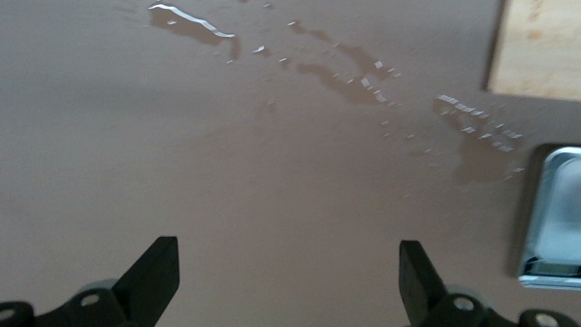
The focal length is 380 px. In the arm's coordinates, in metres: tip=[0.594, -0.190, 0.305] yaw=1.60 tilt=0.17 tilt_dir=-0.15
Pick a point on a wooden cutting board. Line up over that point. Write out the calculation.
Wooden cutting board: at (559, 39)
Where the gripper would land: (312, 105)
Gap right in the picture ≈ 0.280 m
Gap up in the picture ≈ 0.078 m
Picture right, in the arm's axes = (cos(yaw), sin(yaw)) = (cos(1.60), sin(1.60)) = (-0.029, 1.000)
Picture up, in the arm's axes = (-sin(yaw), cos(yaw)) = (-1.000, -0.029)
Move = gap right × picture right + gap up × picture up = 0.280 × (-0.029, 1.000) + 0.078 × (-1.000, -0.029) = (-0.086, 0.278) m
Goal = tip + move = (0.594, -0.190) + (-0.086, 0.278) = (0.508, 0.088) m
Length of the move = √((-0.086)² + 0.278²) = 0.291 m
Lined up before moving (within 0.02 m)? 0.291 ≥ 0.02, so no
